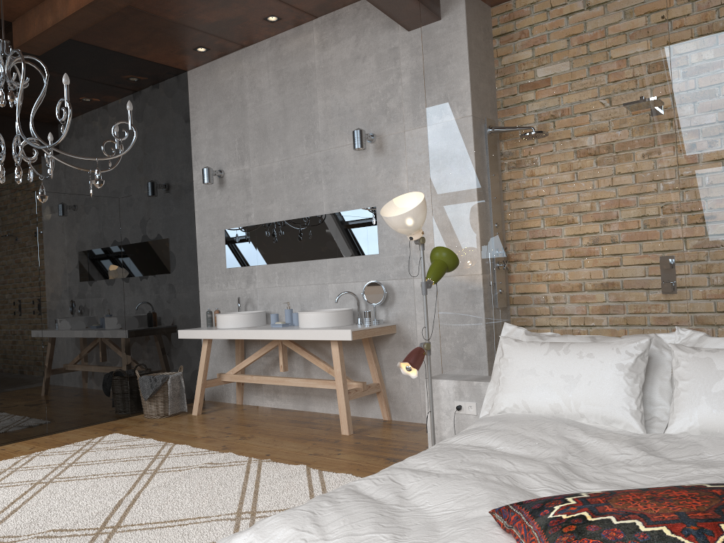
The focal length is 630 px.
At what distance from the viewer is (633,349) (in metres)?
2.75

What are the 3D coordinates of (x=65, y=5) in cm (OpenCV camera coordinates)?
(-215, -193, 455)

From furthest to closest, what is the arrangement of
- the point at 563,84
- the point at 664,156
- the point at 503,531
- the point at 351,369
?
the point at 351,369, the point at 563,84, the point at 664,156, the point at 503,531

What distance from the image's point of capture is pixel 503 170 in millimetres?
3640

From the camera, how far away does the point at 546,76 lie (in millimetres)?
3470

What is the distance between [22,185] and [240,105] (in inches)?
79.4

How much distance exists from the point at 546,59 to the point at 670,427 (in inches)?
80.6

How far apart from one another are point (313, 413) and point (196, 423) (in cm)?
98

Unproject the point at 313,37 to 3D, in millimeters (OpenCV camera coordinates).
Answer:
(-414, -1997, 5359)

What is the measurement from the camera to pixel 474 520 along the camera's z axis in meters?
1.74

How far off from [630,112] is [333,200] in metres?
2.62

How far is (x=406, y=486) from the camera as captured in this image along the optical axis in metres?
2.13

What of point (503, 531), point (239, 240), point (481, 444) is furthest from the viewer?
point (239, 240)

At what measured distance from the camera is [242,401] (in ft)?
19.6

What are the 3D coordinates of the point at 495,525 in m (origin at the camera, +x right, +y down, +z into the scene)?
(0.36, 0.68, 1.69)

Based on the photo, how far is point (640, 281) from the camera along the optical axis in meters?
3.19

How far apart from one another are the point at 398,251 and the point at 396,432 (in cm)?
136

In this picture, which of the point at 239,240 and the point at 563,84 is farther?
the point at 239,240

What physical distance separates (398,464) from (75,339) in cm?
387

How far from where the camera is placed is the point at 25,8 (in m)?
4.84

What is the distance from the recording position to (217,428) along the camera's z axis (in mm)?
5019

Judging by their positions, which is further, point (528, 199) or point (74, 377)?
point (74, 377)

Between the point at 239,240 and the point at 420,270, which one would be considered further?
the point at 239,240
